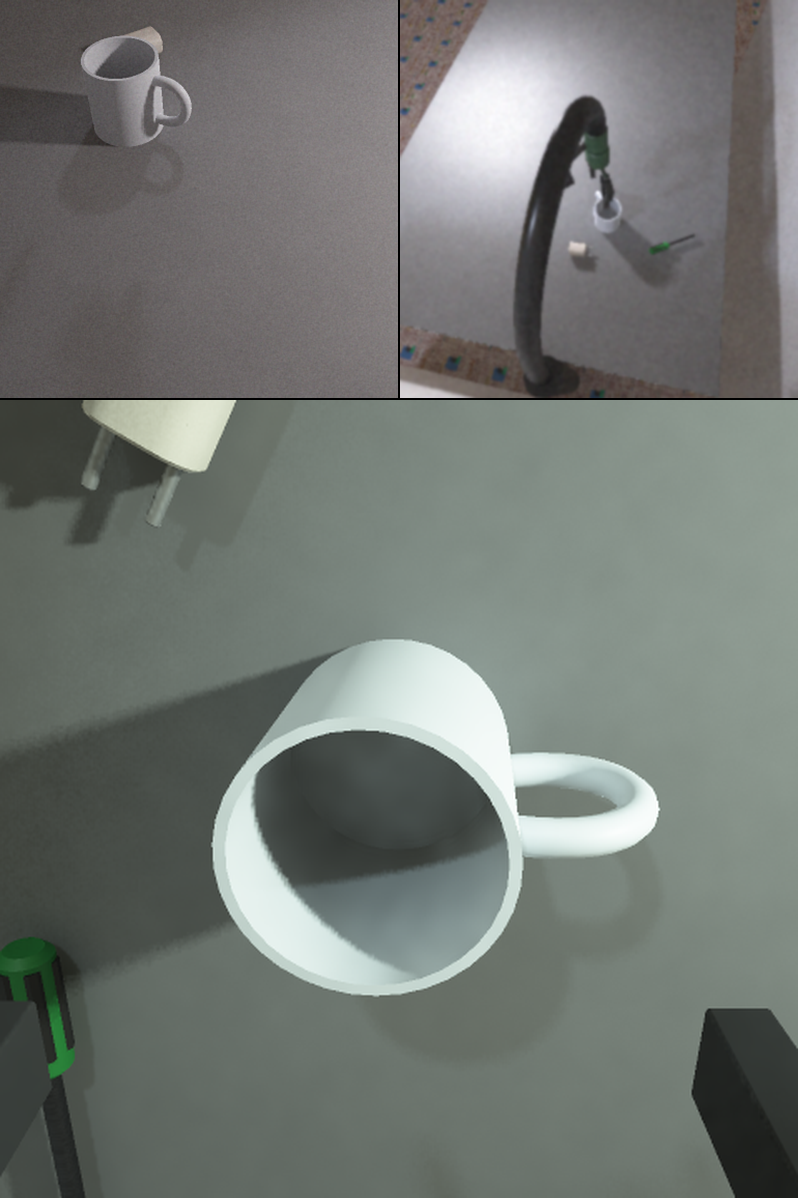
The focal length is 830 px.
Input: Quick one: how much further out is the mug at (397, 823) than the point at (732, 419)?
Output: ~4.9 cm
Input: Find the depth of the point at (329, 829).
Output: ~26.9 cm
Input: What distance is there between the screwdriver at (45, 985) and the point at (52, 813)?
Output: ~6.1 cm
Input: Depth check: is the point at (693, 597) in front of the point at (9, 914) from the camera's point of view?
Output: yes
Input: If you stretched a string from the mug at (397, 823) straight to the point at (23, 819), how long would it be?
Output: ~12.7 cm
